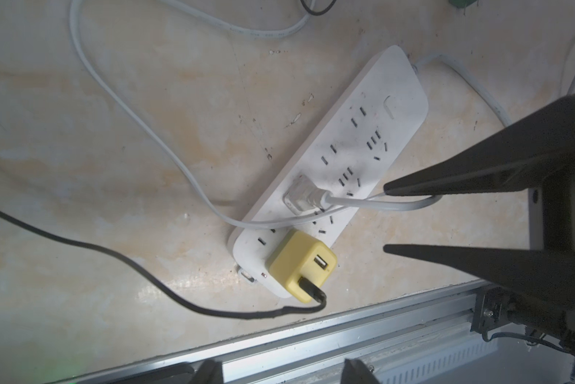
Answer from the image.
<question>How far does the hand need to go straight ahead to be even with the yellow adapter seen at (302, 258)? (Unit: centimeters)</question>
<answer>~8.4 cm</answer>
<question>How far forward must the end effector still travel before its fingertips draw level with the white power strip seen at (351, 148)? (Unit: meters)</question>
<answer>~0.166 m</answer>
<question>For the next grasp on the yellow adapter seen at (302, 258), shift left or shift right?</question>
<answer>right</answer>
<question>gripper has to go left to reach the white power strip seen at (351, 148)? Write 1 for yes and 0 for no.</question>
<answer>0</answer>
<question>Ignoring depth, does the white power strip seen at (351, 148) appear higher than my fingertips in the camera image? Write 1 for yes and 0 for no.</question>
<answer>1</answer>
